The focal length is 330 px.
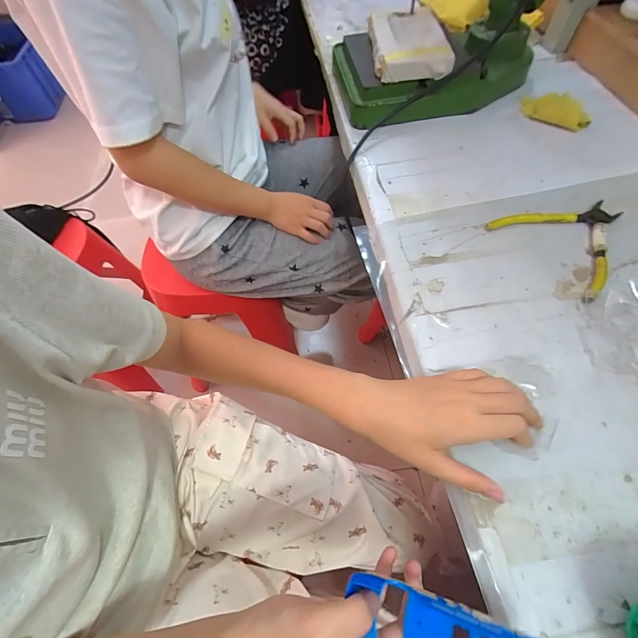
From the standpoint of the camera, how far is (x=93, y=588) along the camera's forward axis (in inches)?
11.87

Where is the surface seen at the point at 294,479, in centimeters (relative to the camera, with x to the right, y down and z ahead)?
(-3.3, 21.8, 45.1)

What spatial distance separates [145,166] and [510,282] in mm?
465

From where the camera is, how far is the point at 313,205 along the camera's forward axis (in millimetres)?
563

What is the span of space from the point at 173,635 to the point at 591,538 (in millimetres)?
316

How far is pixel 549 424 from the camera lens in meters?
0.28

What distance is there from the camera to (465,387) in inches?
10.36

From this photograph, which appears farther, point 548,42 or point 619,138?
point 548,42

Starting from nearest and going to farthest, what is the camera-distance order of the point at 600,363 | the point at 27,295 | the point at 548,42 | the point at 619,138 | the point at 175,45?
1. the point at 27,295
2. the point at 600,363
3. the point at 175,45
4. the point at 619,138
5. the point at 548,42

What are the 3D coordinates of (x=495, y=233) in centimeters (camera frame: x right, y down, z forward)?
(20.8, -10.1, 39.1)

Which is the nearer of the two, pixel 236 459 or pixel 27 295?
pixel 27 295

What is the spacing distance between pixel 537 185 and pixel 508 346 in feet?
0.83

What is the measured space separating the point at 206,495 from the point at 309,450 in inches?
5.98

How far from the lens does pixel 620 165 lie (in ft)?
1.43

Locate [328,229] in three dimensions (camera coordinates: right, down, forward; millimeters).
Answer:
(16, -154, 572)

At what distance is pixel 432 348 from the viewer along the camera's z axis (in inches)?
12.85

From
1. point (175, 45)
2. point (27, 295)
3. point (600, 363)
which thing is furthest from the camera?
point (175, 45)

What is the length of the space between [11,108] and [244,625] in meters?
2.73

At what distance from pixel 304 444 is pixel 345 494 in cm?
9.3

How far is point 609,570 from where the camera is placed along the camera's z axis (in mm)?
232

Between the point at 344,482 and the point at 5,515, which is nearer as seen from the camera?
the point at 5,515

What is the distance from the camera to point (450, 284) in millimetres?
359

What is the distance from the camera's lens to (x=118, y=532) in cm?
31.8
